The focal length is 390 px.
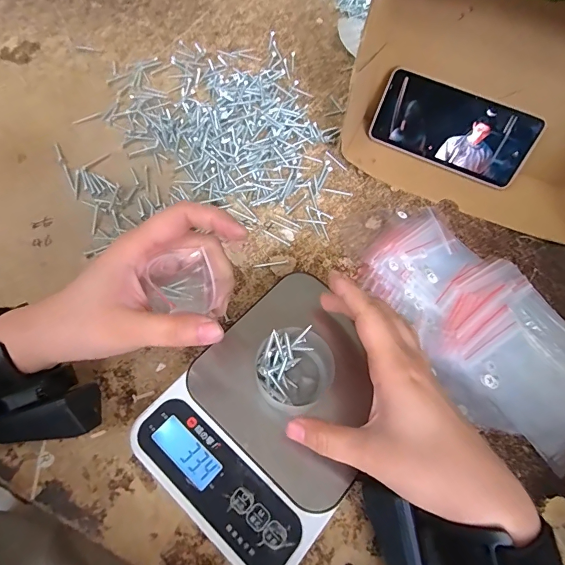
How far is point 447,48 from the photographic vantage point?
0.392 meters

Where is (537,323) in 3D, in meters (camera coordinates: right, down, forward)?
(0.234, 0.038, 0.357)

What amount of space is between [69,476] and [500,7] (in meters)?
0.534

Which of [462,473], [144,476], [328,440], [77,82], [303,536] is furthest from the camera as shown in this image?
[77,82]

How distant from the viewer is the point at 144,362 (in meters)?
0.325

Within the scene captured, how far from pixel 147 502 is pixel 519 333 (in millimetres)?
337

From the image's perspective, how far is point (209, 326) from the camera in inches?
8.61

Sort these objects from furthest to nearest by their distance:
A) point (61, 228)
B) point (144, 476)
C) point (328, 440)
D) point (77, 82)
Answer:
point (77, 82)
point (61, 228)
point (144, 476)
point (328, 440)

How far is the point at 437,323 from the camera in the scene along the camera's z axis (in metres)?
0.353

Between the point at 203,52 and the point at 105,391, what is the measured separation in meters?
0.447

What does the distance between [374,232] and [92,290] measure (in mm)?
278

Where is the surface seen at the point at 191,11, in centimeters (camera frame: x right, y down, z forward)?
(-13.2, -39.2, 56.4)

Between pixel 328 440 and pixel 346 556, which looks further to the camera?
pixel 346 556

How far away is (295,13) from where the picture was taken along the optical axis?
58.1cm

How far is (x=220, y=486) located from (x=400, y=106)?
41.2cm

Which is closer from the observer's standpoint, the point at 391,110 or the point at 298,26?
the point at 391,110

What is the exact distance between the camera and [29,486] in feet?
0.911

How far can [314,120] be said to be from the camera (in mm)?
472

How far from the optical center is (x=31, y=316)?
0.772ft

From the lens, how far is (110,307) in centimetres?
22.0

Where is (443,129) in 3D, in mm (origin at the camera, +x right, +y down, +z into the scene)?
(177, -168, 428)

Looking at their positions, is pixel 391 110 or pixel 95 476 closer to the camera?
pixel 95 476

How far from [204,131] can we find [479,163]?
1.005 feet
